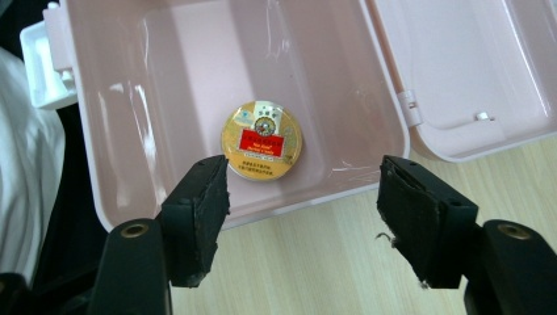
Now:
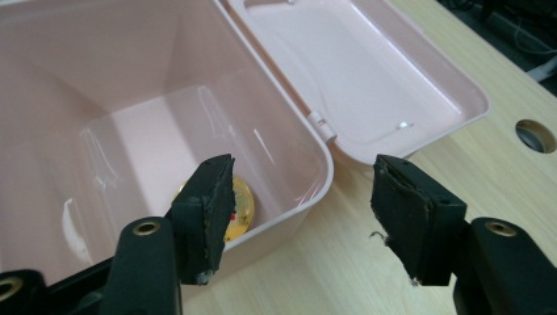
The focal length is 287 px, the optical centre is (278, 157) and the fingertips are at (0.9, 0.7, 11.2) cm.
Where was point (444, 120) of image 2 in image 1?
[527, 120]
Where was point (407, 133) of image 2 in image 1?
[485, 127]
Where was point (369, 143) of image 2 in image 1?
[443, 129]
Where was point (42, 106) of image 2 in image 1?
out of view
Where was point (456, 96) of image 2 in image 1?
[549, 90]
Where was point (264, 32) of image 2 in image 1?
out of view
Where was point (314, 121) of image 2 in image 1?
[405, 101]
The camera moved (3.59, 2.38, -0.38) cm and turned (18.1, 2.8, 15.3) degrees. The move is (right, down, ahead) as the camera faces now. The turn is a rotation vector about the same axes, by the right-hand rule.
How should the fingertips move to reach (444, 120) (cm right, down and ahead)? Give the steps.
Same point in image 1: (527, 120)
Lens distortion: small
Corrected for the turn = (527, 120) rotated by (-18.1, -2.8, -15.3) degrees = (492, 151)
Parallax in x = 492 - 444 = 48 px
Pixels from centre = 492 - 278 = 214 px
Depth = (focal length · move right - pixels from centre · move ahead) / parallax = (287 · 3.59 - 214 · (-0.38)) / 48 = (1030.33 - (-81.32)) / 48 = 1111.65 / 48 = 23.2 cm
Right of the camera = (x - centre x) · depth / focal length = (444 - 278) · 23.2 / 287 = 13.4 cm
Down from the camera = (y - centre y) · depth / focal length = (120 - 157) · 23.2 / 287 = -3.0 cm
Offset = (right, down, depth) - fingertips = (13.4, -3.0, 23.2) - (0.9, 0.7, 11.2) = (12.5, -3.7, 12.0) cm
Between the fingers? no
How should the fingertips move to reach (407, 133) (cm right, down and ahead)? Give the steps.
Same point in image 1: (485, 127)
Lens distortion: small
Corrected for the turn = (485, 127) rotated by (-18.1, -2.8, -15.3) degrees = (460, 167)
Parallax in x = 460 - 407 = 53 px
Pixels from centre = 460 - 278 = 182 px
Depth = (focal length · move right - pixels from centre · move ahead) / parallax = (287 · 3.59 - 182 · (-0.38)) / 53 = (1030.33 - (-69.16)) / 53 = 1099.49 / 53 = 20.7 cm
Right of the camera ≈ 9.5 cm
Down from the camera ≈ -1.7 cm
Offset = (right, down, depth) - fingertips = (9.5, -1.7, 20.7) - (0.9, 0.7, 11.2) = (8.6, -2.4, 9.5) cm
Between the fingers? no
